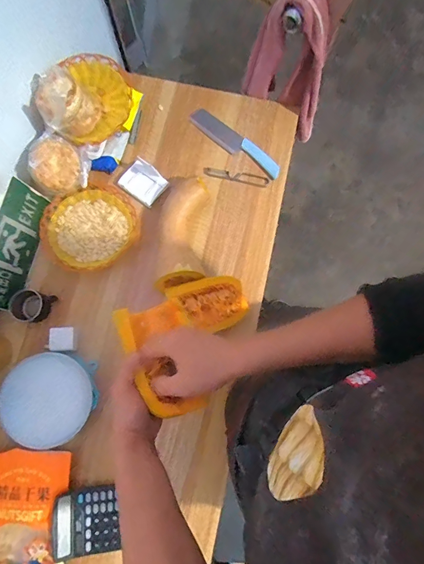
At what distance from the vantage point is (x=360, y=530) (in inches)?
7.89

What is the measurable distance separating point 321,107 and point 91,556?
6.058 ft

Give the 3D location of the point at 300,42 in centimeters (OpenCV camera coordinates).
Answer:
(17.7, -48.2, 70.6)

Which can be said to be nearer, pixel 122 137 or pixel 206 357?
pixel 206 357

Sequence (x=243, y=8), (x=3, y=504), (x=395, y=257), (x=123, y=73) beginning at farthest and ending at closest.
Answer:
(x=395, y=257)
(x=243, y=8)
(x=123, y=73)
(x=3, y=504)

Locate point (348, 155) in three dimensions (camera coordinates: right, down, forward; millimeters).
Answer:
(654, -605, 1692)

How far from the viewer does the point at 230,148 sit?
2.863 ft

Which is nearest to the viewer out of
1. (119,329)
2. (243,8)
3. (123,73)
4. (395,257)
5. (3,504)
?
(119,329)

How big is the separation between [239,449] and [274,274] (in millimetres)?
1168

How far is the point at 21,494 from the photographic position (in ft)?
2.263

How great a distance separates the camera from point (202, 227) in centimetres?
83.1

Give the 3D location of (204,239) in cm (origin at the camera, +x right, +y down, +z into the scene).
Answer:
(-1.7, -10.0, 82.3)

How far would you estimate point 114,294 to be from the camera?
78.8cm

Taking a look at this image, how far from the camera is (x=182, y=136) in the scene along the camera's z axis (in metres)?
0.885

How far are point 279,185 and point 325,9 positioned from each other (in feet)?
1.115

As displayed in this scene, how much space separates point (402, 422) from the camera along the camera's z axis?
226 mm

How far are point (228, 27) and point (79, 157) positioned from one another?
48.09 inches

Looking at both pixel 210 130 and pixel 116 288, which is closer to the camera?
pixel 116 288

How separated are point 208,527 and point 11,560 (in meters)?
0.386

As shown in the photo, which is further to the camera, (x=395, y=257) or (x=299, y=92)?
(x=395, y=257)

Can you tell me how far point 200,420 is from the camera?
0.769 metres

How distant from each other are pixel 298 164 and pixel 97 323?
124.0 centimetres

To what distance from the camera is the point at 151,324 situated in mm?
536
